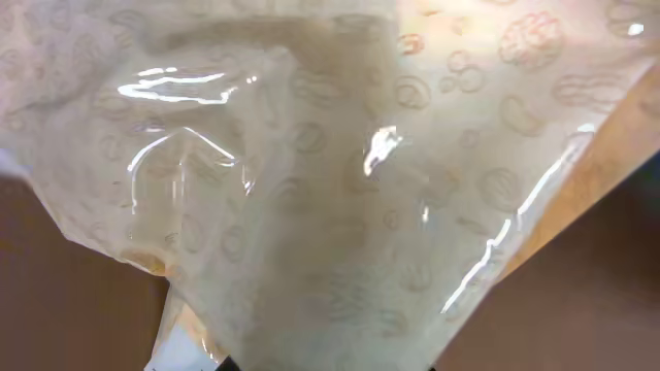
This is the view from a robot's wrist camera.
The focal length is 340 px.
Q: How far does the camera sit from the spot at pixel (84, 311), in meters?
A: 0.456 m, roughly.
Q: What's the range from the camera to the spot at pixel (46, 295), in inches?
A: The spot at pixel (46, 295) sits about 16.7 in away.
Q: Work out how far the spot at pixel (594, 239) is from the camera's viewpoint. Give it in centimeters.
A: I'd estimate 33.0 cm.
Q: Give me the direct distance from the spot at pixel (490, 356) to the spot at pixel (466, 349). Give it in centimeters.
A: I get 2.3 cm.
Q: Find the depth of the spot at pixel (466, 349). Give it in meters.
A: Around 0.349 m.
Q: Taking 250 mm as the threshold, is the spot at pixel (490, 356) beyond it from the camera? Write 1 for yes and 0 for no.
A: 1
